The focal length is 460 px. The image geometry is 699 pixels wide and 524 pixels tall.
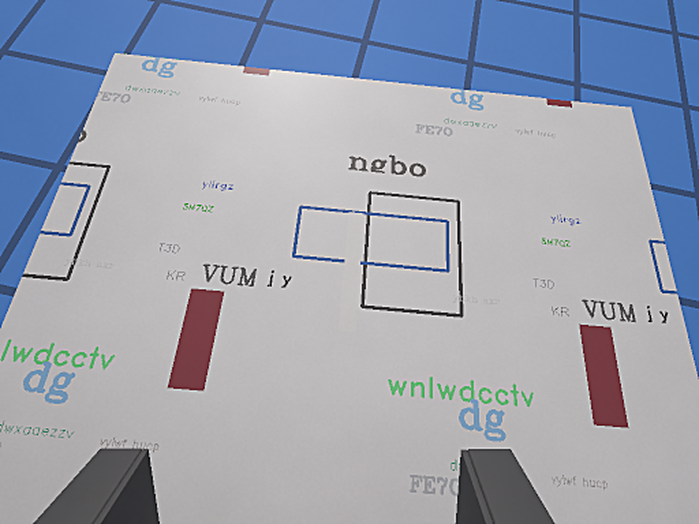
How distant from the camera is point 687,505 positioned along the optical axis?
0.12m

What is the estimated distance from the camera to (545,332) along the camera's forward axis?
5.67 inches

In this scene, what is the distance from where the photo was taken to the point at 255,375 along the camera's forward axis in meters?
0.13

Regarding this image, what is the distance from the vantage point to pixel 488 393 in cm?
13.5

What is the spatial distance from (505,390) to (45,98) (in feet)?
0.63

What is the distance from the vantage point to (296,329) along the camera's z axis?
13.9 cm

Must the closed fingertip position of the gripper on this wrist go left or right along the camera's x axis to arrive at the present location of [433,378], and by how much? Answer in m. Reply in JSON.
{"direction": "right", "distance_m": 0.034}

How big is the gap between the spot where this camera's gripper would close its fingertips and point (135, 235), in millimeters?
99

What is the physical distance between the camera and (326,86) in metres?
0.18

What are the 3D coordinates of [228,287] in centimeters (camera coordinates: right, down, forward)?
(-3.8, 0.8, 14.4)

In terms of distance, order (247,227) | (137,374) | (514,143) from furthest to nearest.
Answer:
(514,143) > (247,227) > (137,374)

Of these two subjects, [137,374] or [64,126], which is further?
[64,126]

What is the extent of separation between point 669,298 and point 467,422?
0.271 feet

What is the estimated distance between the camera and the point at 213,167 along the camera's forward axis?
16.2 centimetres

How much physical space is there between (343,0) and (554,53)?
0.10 metres

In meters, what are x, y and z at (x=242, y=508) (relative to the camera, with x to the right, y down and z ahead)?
(-0.028, 0.064, 0.118)

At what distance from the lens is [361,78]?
0.608 ft

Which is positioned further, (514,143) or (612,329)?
(514,143)

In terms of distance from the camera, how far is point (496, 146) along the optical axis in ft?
0.57

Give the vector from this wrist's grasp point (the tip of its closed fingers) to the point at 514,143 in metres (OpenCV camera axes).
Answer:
(0.072, -0.092, 0.082)

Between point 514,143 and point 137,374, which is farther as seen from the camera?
point 514,143

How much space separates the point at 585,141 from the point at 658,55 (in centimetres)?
6.8

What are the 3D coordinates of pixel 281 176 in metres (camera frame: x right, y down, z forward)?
(-0.024, -0.030, 0.162)

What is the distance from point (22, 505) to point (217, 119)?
132mm

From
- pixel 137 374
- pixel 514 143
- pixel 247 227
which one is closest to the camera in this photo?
pixel 137 374

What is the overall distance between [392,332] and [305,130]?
83 millimetres
